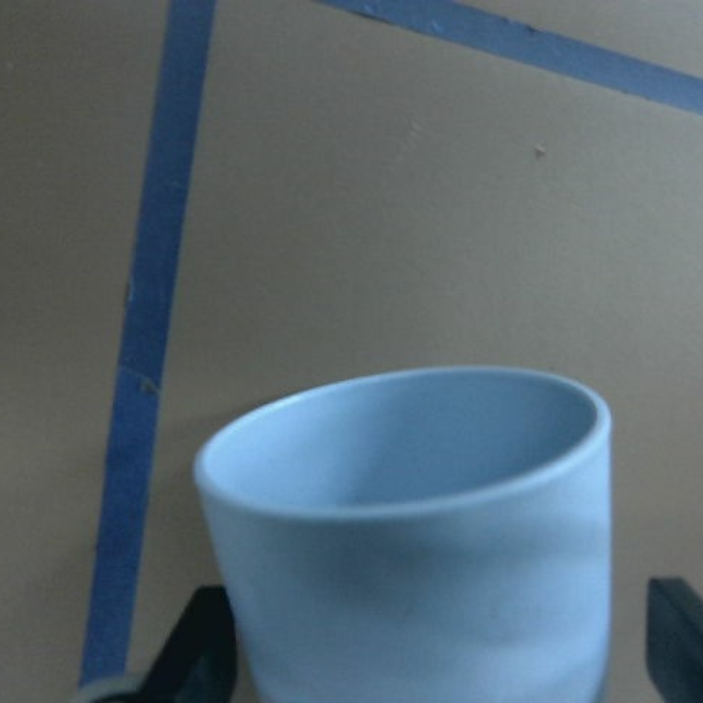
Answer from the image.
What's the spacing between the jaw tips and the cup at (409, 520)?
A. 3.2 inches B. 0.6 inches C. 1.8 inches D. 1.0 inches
C
